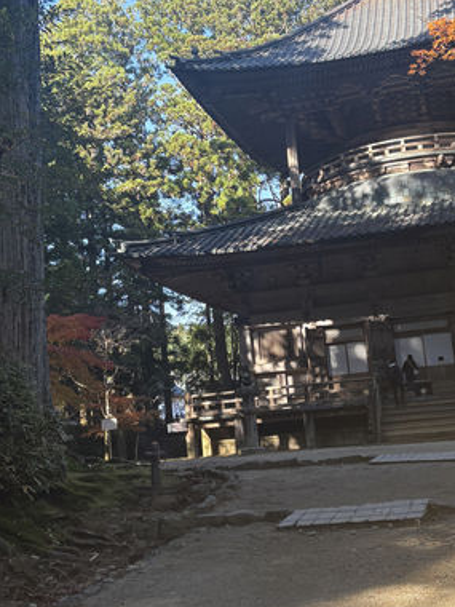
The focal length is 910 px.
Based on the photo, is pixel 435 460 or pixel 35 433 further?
pixel 435 460

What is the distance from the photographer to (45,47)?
24.5 metres

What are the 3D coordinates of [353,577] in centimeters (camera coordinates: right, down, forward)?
(97, 209, 722)

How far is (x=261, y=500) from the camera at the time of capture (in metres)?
11.5

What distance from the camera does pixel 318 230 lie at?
62.4ft

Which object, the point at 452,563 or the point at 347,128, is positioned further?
the point at 347,128

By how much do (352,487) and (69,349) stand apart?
11060mm

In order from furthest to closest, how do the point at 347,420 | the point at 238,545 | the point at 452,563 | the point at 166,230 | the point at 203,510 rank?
1. the point at 166,230
2. the point at 347,420
3. the point at 203,510
4. the point at 238,545
5. the point at 452,563

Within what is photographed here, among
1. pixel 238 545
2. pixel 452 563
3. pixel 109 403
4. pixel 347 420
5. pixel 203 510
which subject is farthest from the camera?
pixel 109 403

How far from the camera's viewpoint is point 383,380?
19.7m

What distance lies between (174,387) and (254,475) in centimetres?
1844

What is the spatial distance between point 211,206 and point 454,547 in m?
22.9

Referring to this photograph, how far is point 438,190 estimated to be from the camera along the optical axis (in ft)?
63.9

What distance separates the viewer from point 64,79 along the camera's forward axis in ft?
89.8

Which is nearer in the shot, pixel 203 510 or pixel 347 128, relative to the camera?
pixel 203 510

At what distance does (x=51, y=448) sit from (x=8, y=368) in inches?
51.0

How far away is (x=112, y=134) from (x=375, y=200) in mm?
12812

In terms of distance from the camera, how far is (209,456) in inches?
826

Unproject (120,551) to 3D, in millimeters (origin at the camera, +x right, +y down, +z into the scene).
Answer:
(-1035, 2382, 9042)

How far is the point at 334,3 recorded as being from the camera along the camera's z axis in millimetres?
33443

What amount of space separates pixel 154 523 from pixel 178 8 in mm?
25853

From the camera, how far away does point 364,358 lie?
20438 mm

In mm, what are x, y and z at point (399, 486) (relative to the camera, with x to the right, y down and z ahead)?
(2111, 2213, 11346)
